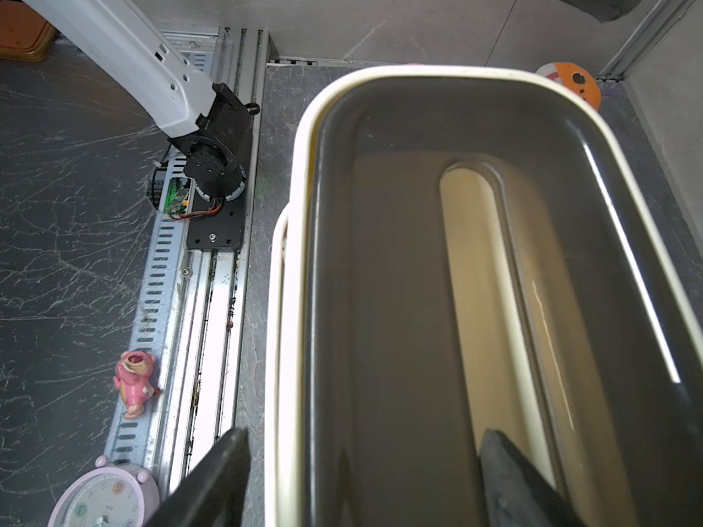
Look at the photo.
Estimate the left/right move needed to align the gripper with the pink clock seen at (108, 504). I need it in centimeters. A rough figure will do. left 26
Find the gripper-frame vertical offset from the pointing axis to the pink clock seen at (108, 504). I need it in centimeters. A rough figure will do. down 29
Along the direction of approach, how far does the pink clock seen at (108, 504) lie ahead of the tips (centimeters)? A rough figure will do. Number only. 15
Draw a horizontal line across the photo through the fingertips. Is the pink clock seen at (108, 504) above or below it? below
